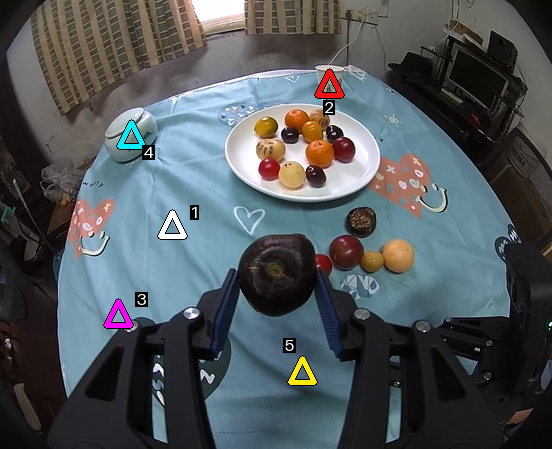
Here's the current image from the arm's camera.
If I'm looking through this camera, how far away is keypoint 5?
17.9 cm
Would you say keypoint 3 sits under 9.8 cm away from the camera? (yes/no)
No
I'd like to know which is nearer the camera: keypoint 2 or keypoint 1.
Keypoint 1
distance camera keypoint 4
34.2 cm
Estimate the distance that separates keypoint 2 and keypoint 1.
45.9 cm
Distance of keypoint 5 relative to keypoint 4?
49.6 cm
